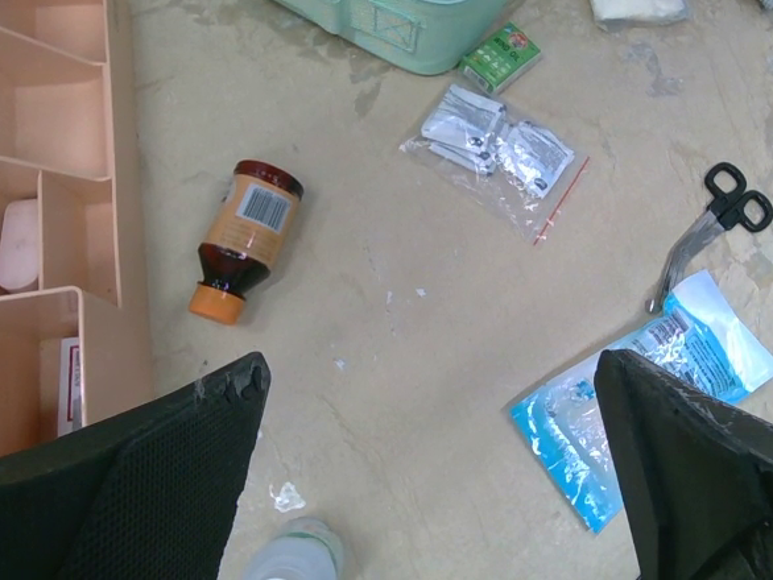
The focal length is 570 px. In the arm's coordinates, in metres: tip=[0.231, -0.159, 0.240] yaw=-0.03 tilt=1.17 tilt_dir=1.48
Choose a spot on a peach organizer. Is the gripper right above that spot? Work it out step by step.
Peach organizer: pixel (27, 16)
Where the gripper would land: (406, 424)
Offset right in the picture ≈ -0.267 m
Offset up in the picture ≈ 0.258 m
Picture right, in the arm's axes = (cos(yaw), sin(yaw)) = (cos(-0.03), sin(-0.03)) = (1.000, -0.030)
Picture up, in the arm's axes = (-sin(yaw), cos(yaw)) = (0.030, 1.000)
Move = offset right · picture right + offset up · picture up = -0.267 · (1.000, -0.030) + 0.258 · (0.030, 1.000) = (-0.259, 0.266) m
Goal = tip + move = (0.231, -0.159) + (-0.259, 0.266) = (-0.028, 0.107) m
Length of the move = √((-0.259)² + 0.266²) = 0.371 m
Lined up (within 0.02 m)? 0.371 ≥ 0.02, so no
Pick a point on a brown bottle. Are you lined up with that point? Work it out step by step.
Brown bottle: pixel (240, 247)
Where the gripper would land: (406, 424)
Offset right in the picture ≈ -0.103 m
Offset up in the picture ≈ 0.096 m
Picture right, in the arm's axes = (cos(yaw), sin(yaw)) = (cos(-0.03), sin(-0.03)) = (1.000, -0.030)
Picture up, in the arm's axes = (-sin(yaw), cos(yaw)) = (0.030, 1.000)
Move = offset right · picture right + offset up · picture up = -0.103 · (1.000, -0.030) + 0.096 · (0.030, 1.000) = (-0.100, 0.099) m
Goal = tip + move = (0.231, -0.159) + (-0.100, 0.099) = (0.131, -0.060) m
Length of the move = √((-0.100)² + 0.099²) = 0.141 m
Lined up (within 0.02 m)? 0.141 ≥ 0.02, so no
